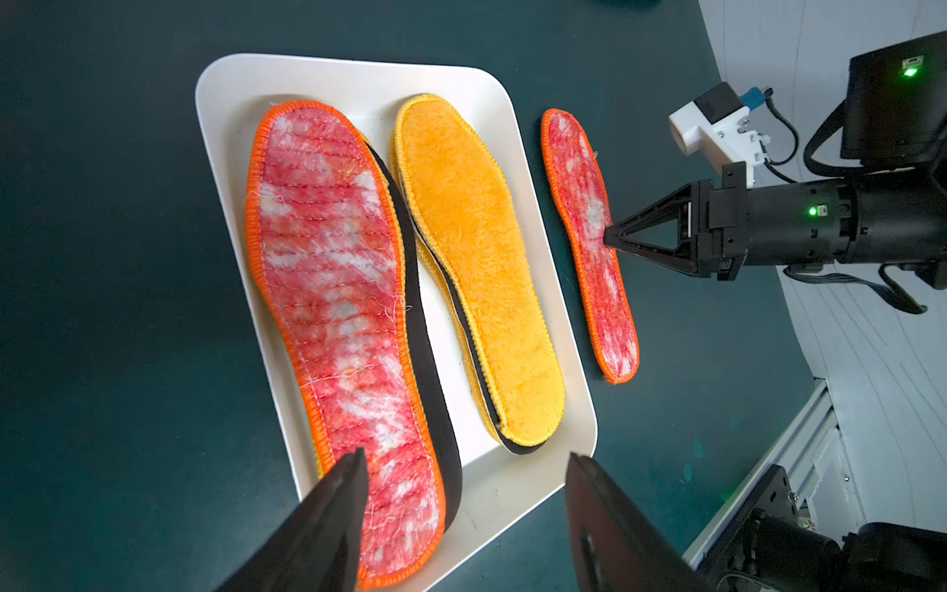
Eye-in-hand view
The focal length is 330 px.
Q: Quick one: gripper-relative move to the red-and-white mottled insole at pixel (577, 183), all three components? I need it in millimetres. Roughly is fine.
A: 97 mm right / 32 mm up / 243 mm forward
